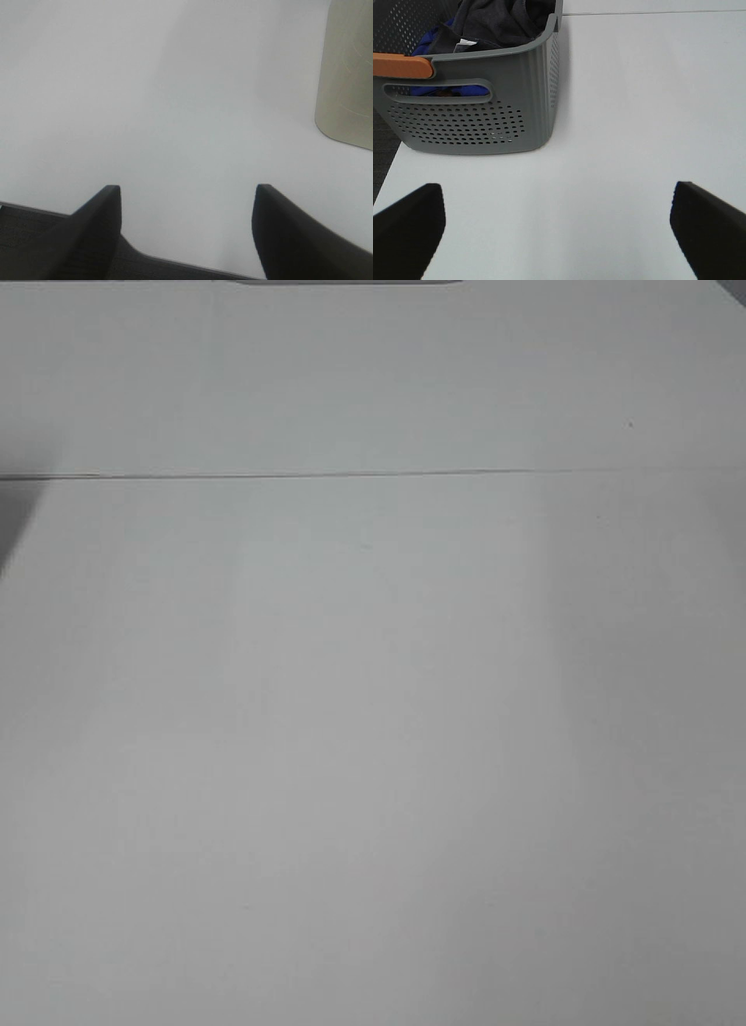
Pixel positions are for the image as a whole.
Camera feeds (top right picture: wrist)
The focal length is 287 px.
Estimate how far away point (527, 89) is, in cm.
33.4
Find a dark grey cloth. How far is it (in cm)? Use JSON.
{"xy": [498, 20], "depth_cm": 49.6}
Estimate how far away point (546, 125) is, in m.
0.411
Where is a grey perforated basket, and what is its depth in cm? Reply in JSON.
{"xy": [473, 111], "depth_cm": 35.2}
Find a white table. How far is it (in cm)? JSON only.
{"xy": [635, 116], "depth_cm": 47.6}
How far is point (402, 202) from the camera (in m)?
0.097
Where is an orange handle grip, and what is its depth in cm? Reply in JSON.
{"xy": [402, 65], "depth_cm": 28.6}
